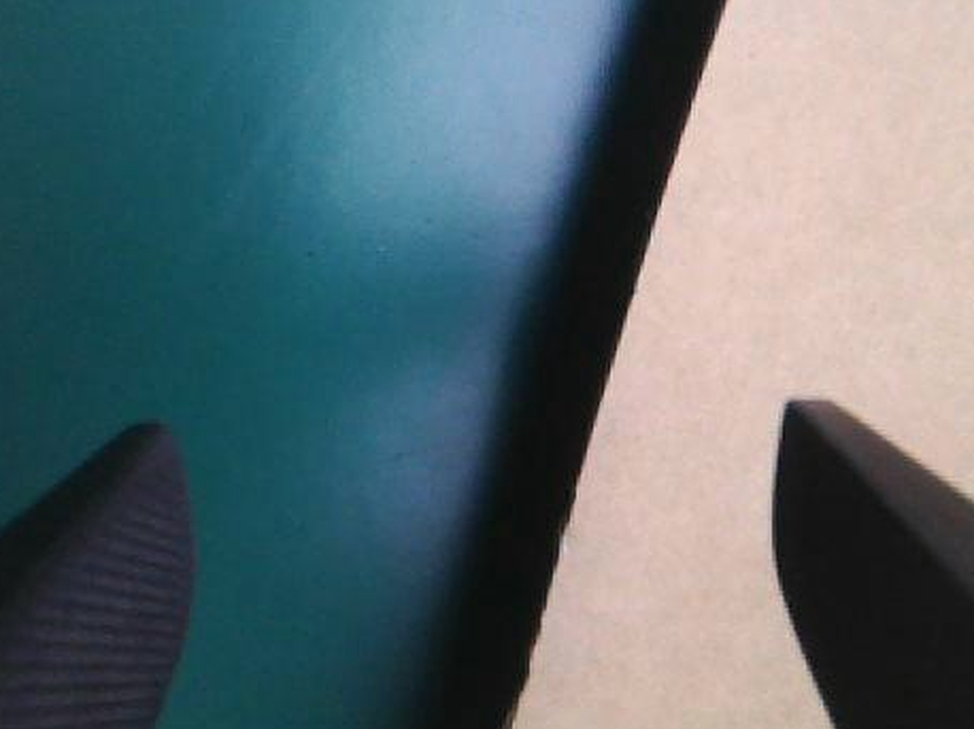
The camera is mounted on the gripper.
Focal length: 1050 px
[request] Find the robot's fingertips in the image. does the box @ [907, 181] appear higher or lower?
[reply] higher
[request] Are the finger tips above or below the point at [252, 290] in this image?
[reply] below
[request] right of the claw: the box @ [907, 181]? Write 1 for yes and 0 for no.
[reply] 1
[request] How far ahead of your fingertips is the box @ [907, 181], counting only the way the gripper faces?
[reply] 100 mm
